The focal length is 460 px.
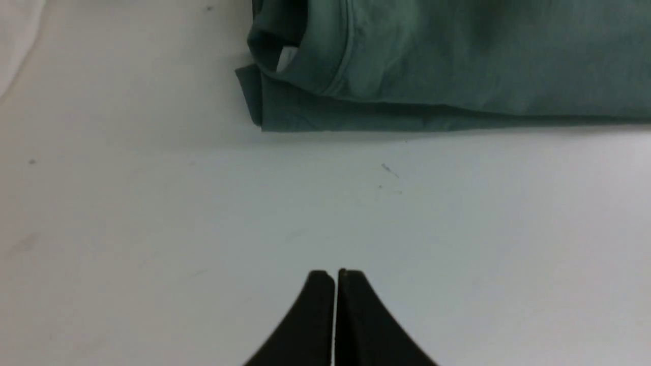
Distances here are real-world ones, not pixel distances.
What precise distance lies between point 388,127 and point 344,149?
0.033m

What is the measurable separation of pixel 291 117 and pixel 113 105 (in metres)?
0.114

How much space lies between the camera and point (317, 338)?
8.2 cm

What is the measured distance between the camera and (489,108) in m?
0.306

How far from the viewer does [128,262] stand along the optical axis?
0.290 m

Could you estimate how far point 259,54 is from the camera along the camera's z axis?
26.5 cm

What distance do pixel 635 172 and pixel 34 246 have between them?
1.331 ft

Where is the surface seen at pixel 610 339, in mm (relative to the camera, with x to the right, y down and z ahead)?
(196, 104, 319)

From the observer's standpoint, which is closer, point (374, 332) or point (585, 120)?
point (374, 332)

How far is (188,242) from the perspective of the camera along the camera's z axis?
29.5 centimetres

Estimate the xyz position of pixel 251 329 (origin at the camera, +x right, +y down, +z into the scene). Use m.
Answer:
(-0.049, 0.090, 0.295)

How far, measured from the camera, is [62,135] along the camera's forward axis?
0.291m

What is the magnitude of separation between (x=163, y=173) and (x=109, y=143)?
0.125ft

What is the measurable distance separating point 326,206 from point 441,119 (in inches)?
3.76

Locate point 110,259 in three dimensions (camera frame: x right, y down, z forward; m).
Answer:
(-0.137, 0.044, 0.289)

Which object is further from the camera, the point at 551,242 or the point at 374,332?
the point at 551,242

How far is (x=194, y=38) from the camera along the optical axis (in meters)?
0.302

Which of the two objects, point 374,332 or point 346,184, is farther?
point 346,184

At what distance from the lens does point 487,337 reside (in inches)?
12.21

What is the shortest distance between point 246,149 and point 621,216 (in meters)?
0.265

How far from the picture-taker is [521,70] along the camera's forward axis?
0.300 meters
